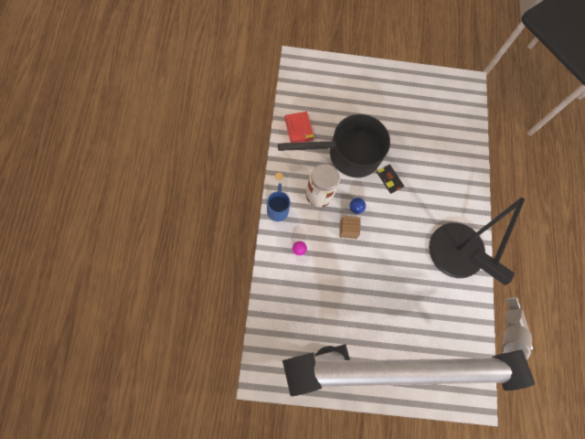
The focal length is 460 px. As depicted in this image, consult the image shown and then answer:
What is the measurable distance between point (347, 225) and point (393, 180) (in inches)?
9.19

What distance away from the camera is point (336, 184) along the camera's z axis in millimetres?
1265

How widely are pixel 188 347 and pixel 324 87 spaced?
119.0 cm

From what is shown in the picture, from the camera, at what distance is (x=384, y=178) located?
4.707 feet

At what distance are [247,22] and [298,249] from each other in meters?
1.633

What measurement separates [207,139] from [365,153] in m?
1.028

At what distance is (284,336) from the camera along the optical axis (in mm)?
1272

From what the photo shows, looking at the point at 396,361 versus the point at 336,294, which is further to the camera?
the point at 336,294

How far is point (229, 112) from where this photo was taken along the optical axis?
229.1cm

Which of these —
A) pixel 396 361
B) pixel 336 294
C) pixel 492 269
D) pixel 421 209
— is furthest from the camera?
pixel 421 209

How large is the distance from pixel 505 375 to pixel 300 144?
77.6 centimetres

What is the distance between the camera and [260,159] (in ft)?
7.299

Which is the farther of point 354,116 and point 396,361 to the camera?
point 354,116

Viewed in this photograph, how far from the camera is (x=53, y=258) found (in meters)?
2.017

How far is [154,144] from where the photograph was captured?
2.210 m

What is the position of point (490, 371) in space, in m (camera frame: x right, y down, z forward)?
(0.385, 0.296, 0.902)

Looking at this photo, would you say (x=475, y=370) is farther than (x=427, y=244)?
No

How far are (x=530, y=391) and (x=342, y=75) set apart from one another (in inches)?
61.04

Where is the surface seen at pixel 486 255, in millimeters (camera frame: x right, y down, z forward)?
(406, 75, 968)

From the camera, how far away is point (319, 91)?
151.4 cm

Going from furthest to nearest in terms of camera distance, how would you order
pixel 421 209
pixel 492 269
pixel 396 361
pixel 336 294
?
pixel 421 209 → pixel 336 294 → pixel 492 269 → pixel 396 361

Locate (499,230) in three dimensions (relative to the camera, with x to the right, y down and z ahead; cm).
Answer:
(98.2, 5.0, 219.8)

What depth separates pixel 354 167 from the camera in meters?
1.361
